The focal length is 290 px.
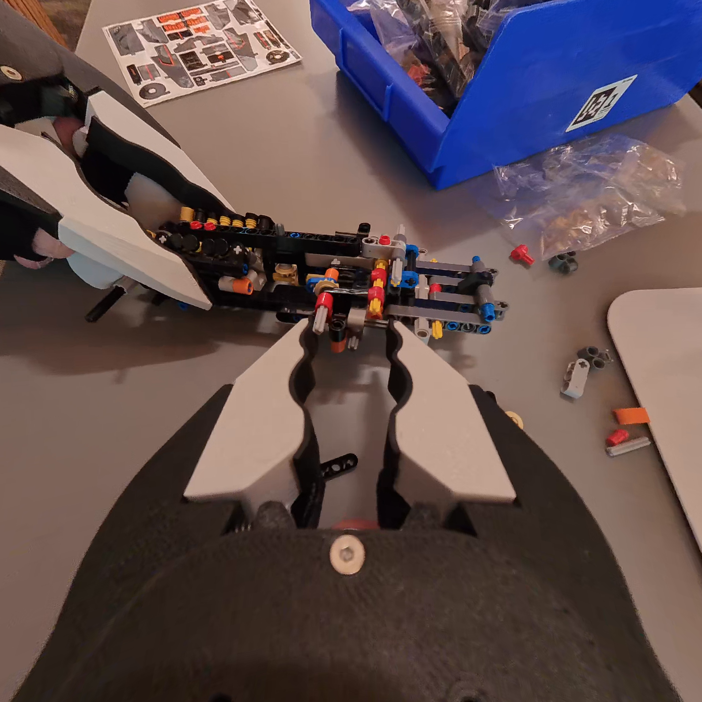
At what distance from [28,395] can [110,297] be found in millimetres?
75

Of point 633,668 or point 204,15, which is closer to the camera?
point 633,668

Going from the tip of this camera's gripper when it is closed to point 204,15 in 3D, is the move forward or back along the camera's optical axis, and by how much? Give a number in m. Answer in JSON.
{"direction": "forward", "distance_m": 0.168}

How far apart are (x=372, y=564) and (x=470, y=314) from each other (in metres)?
0.13

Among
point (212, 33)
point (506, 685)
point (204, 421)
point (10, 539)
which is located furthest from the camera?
point (212, 33)

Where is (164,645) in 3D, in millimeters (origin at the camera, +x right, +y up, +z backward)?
(-25, -40, -40)

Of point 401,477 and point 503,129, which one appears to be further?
point 503,129

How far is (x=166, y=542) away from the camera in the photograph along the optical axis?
0.178ft

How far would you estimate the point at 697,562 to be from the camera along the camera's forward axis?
144mm

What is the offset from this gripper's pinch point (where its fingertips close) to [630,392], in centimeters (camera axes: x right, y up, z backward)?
(16.5, -4.0, -2.3)

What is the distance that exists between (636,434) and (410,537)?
0.624 ft

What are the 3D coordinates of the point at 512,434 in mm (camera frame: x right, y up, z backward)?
(42, -22, -76)

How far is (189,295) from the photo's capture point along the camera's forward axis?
0.15 meters

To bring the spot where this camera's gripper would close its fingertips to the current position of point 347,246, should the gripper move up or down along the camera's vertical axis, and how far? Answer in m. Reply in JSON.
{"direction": "up", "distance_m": 0.040}

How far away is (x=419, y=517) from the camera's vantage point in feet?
0.19

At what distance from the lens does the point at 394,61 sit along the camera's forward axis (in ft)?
0.67

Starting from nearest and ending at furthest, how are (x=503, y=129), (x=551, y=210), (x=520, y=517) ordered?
(x=520, y=517) < (x=503, y=129) < (x=551, y=210)

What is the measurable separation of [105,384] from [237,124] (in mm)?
238

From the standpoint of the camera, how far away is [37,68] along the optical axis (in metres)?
0.13

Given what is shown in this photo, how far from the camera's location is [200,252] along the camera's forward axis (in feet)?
0.52

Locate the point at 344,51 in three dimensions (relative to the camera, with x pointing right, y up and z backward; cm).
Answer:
(-0.5, 23.7, -23.3)

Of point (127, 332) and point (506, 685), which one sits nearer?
point (506, 685)

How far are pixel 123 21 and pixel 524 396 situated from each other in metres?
0.53

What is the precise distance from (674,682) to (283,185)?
0.35 m

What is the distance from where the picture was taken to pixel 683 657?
0.428 ft

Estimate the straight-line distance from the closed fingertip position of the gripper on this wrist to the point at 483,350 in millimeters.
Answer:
89

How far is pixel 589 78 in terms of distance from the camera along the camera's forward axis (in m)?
0.19
